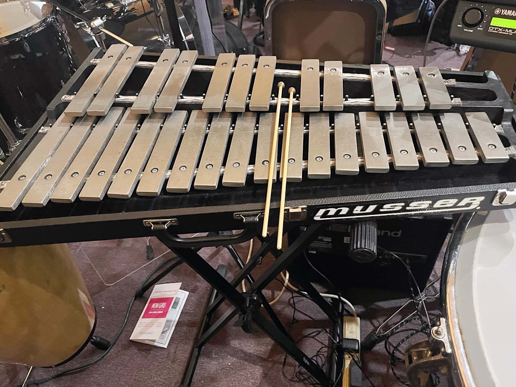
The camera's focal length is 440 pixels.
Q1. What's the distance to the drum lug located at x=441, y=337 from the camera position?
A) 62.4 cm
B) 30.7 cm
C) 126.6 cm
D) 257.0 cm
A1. A

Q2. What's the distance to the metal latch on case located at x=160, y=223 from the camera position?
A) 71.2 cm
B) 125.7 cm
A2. A

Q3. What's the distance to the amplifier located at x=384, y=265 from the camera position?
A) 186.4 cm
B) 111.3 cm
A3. B

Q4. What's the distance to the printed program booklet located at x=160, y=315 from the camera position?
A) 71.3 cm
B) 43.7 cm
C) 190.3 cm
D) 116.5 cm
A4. D

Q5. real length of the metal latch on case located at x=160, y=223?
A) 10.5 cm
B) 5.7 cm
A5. B

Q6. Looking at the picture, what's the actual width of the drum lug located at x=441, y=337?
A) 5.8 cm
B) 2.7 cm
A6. B

